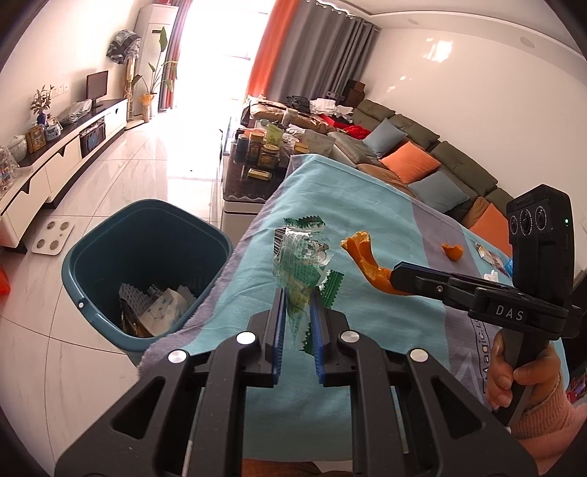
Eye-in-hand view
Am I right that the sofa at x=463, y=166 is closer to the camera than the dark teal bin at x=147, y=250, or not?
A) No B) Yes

A) No

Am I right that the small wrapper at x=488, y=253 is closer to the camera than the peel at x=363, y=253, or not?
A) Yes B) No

B) No

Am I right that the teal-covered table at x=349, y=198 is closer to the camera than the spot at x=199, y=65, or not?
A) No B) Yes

B) Yes

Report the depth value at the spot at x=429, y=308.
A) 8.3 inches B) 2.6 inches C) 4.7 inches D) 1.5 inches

A) 8.3 inches

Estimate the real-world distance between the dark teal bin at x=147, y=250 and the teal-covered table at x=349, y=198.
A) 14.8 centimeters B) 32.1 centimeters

B) 32.1 centimeters

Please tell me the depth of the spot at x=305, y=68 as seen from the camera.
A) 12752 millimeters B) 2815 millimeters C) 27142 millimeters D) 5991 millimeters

B) 2815 millimeters

